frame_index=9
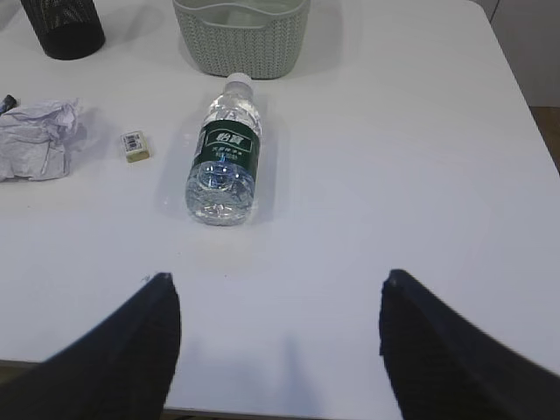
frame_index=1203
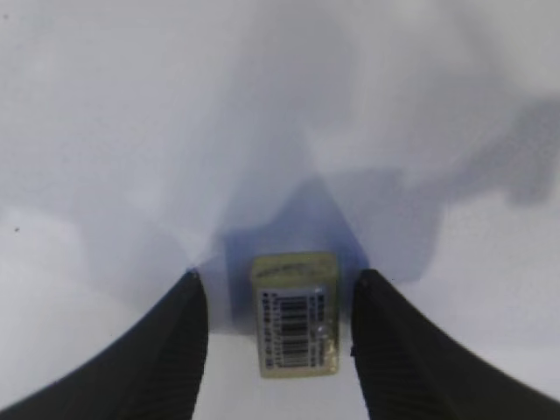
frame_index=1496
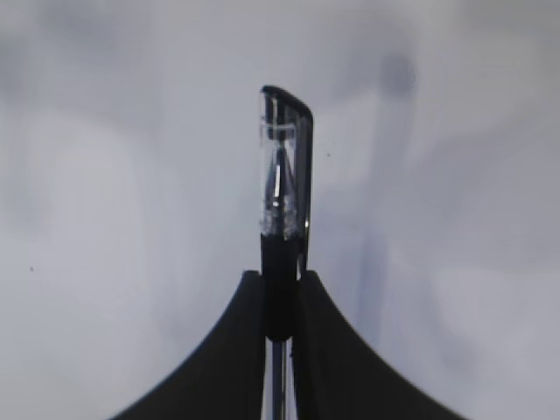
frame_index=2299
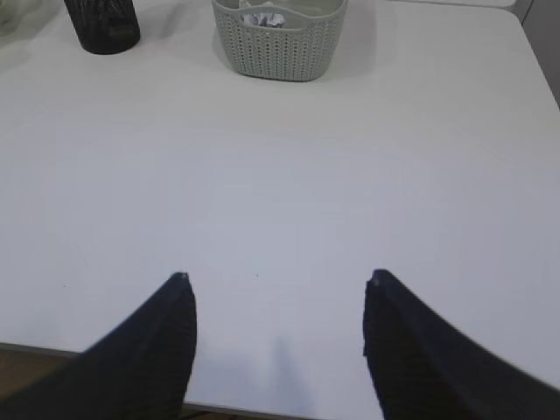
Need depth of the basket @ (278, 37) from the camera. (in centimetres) 47.6
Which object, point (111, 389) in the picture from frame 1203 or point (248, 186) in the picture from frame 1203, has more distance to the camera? point (248, 186) in the picture from frame 1203
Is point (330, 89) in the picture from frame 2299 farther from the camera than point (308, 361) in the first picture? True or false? true
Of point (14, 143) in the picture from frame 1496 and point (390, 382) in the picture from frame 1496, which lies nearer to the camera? point (390, 382) in the picture from frame 1496
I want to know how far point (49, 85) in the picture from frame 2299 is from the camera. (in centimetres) 52.1
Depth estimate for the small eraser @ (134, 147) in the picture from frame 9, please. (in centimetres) 44.2
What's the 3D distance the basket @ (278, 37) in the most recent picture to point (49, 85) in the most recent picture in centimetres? 28.3
